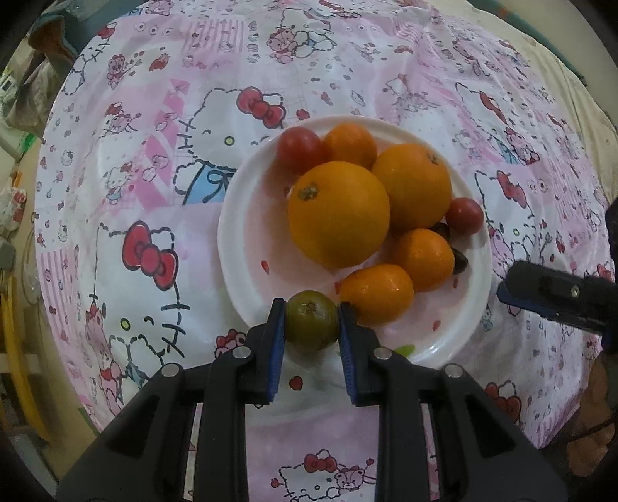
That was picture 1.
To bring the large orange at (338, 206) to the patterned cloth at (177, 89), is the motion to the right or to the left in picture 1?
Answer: left
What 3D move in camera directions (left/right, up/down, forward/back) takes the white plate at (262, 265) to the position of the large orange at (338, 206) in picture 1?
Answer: right 1.7 inches; up 1.2 inches; back 1.2 inches
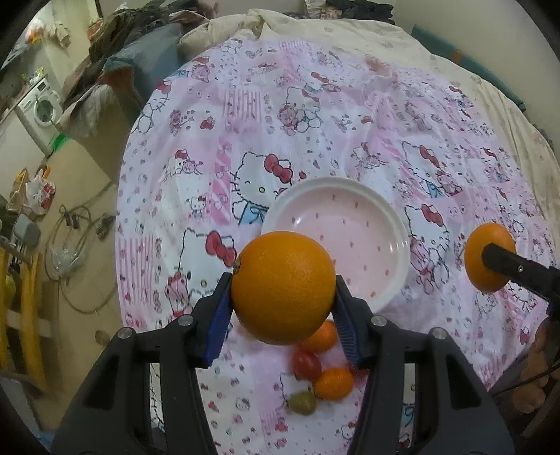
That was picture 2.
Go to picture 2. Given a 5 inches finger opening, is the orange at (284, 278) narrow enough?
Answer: yes
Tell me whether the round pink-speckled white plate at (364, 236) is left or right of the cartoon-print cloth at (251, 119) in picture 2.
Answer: right
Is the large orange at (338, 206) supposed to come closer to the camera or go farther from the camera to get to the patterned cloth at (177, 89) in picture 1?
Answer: farther
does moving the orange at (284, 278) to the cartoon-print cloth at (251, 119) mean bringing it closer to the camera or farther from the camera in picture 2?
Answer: farther
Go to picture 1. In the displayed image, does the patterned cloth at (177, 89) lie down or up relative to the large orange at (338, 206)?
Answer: up
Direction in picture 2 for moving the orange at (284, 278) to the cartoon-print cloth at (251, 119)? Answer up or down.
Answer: up
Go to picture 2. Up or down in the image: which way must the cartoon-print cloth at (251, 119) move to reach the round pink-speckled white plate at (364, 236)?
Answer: down
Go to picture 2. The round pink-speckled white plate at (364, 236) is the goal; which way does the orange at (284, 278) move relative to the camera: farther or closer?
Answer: farther
